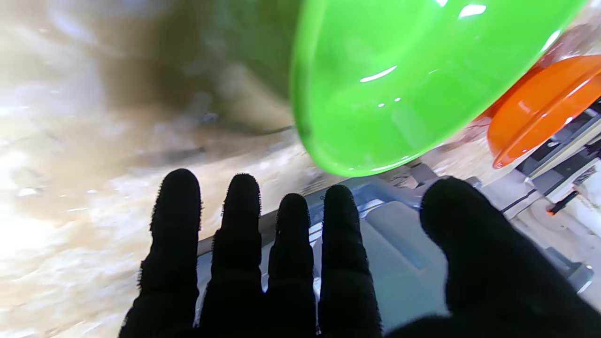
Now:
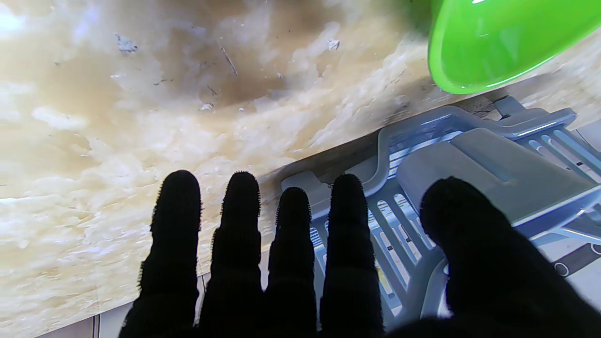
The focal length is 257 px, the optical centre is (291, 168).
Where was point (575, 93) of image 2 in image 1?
[480, 157]
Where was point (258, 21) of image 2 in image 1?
[84, 89]
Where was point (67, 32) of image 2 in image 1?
out of view
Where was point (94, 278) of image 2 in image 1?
out of view
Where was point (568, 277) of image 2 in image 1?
hidden
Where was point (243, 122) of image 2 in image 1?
[101, 206]
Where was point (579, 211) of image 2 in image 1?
hidden
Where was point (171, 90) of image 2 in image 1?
out of view
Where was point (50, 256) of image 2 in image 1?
out of view
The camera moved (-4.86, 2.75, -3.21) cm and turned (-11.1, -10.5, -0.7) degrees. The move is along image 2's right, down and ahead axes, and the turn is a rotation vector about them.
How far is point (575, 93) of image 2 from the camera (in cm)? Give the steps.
Match in image 1: (480, 157)
Lens distortion: too large to triangulate
Depth ≈ 43.8 cm
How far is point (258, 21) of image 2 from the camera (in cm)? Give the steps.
Match in image 1: (84, 89)
Lens distortion: small
With the camera's turn undone = (84, 89) rotated by (11.1, 10.5, 0.7) degrees = (141, 42)
Disparity in x = 141 − 258 = -117 px
Pixels from centre = 141 − 291 = -150 px
Depth = (focal length × move right − pixels from centre × move ahead) ÷ disparity = (257 × (-4.86) − (-150) × (-3.21)) ÷ (-117) = (-1249.02 − 481.5) ÷ (-117) = -1730.52 ÷ (-117) = 14.8 cm
